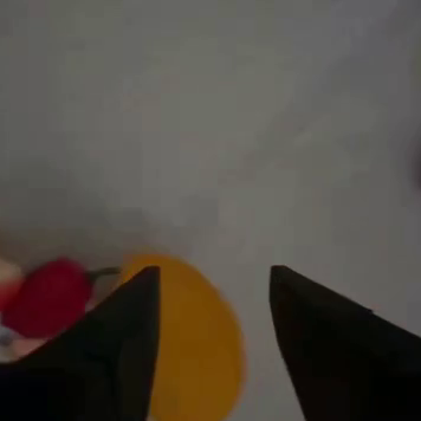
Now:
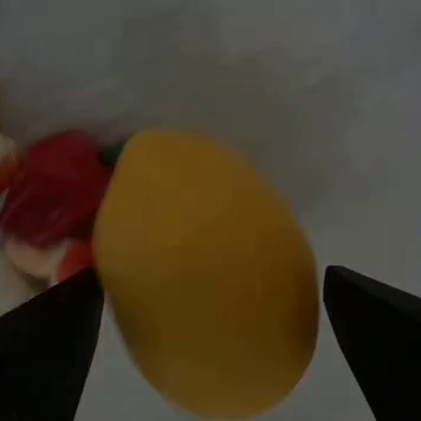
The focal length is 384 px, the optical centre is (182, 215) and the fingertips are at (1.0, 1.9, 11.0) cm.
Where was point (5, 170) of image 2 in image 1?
[13, 288]
